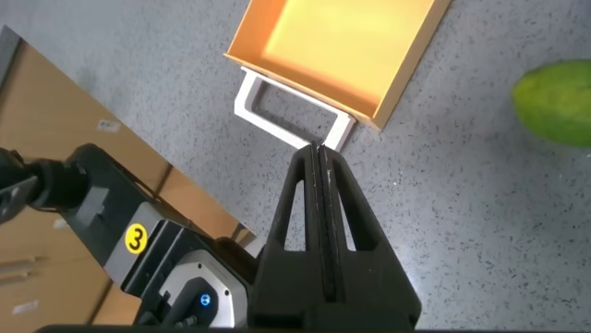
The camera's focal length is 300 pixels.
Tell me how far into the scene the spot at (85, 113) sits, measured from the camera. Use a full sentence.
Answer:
From the viewpoint of this photo, the spot at (85, 113) is 103.7 cm away.
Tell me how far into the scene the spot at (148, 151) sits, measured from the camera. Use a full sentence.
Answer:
From the viewpoint of this photo, the spot at (148, 151) is 132.7 cm away.
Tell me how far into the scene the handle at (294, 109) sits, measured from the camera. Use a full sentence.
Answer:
From the viewpoint of this photo, the handle at (294, 109) is 37.7 cm away.
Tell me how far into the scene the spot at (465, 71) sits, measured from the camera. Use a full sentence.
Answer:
From the viewpoint of this photo, the spot at (465, 71) is 30.0 cm away.
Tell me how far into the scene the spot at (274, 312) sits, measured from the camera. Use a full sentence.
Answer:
From the viewpoint of this photo, the spot at (274, 312) is 6.8 cm away.
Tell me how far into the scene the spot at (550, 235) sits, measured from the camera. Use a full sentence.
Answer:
From the viewpoint of this photo, the spot at (550, 235) is 26.0 cm away.
